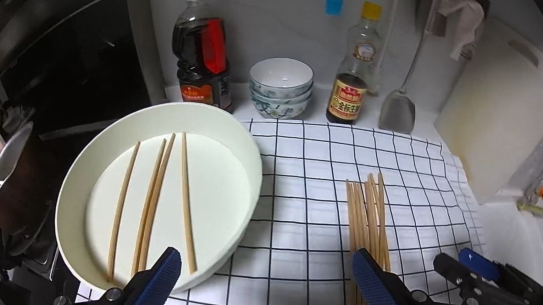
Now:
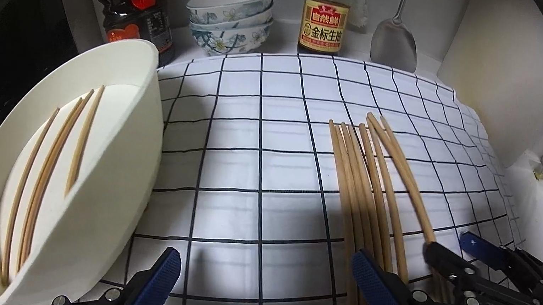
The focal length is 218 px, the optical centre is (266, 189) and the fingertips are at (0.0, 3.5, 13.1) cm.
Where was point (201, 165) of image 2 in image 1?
[273, 206]
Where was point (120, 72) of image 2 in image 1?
[202, 125]
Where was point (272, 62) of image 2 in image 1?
[310, 130]
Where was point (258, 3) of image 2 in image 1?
[304, 87]
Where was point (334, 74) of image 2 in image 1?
[351, 142]
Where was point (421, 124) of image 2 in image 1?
[408, 177]
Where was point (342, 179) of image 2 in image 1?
[351, 218]
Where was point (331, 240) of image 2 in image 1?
[343, 252]
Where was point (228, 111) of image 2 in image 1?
[283, 169]
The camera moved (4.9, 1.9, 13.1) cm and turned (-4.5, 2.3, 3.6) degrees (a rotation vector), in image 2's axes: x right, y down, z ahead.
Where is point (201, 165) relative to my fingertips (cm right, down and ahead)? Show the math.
Match in image 1: (273, 206)
Lens distortion: small
Corrected for the turn = (273, 206) rotated by (4.5, -2.3, -3.6) degrees = (265, 189)
Disparity in x = 265 - 201 = 64 px
Pixels from centre = 265 - 266 = -1 px
Depth = (focal length * move right - pixels from centre * move ahead) / disparity = (218 * 4.9 - (-1) * 13.1) / 64 = (1068.2 - (-13.1)) / 64 = 1081.3 / 64 = 16.9 cm
Right of the camera ≈ -5.2 cm
Down from the camera ≈ -1.9 cm
From the fingertips = (right, down, depth) - fingertips = (-5.2, -1.9, 16.9) - (0.0, 3.5, 13.1) = (-5.2, -5.4, 3.8) cm
Would closing now pinch that exact spot? no
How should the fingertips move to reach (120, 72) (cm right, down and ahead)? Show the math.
Match in image 1: (202, 125)
Lens distortion: too large to triangulate
Depth by eye ≈ 18.4 cm
Right of the camera ≈ -17.0 cm
Down from the camera ≈ -13.7 cm
From the fingertips = (right, down, depth) - fingertips = (-17.0, -13.7, 18.4) - (0.0, 3.5, 13.1) = (-17.0, -17.2, 5.3) cm
Would closing now pinch that exact spot? no
